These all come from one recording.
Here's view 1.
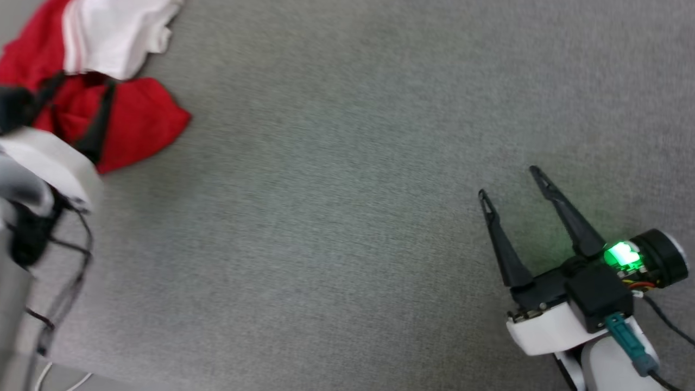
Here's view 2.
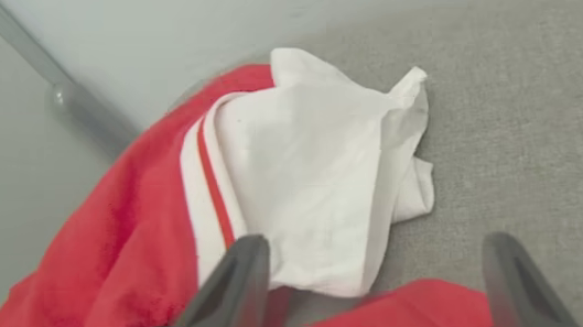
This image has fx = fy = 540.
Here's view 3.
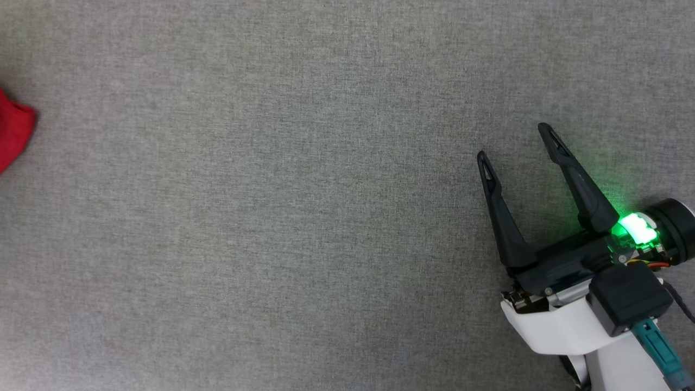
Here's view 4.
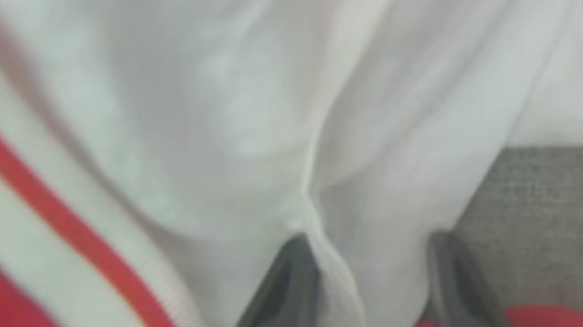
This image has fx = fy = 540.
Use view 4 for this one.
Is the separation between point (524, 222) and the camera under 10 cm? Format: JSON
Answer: {"value": true}
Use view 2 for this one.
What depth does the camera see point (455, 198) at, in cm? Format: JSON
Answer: {"value_cm": 22.3}
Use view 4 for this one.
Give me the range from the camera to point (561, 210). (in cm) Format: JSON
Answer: {"value_cm": 7.8}
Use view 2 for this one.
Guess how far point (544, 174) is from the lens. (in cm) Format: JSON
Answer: {"value_cm": 21.1}
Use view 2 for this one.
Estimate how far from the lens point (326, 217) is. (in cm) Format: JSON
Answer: {"value_cm": 19.7}
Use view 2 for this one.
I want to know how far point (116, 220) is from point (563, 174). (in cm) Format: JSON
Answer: {"value_cm": 18.0}
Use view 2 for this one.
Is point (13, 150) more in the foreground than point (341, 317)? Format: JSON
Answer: {"value": false}
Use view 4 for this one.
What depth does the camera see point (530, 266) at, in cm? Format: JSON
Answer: {"value_cm": 8.1}
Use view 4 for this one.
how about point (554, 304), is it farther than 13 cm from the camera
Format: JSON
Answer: {"value": false}
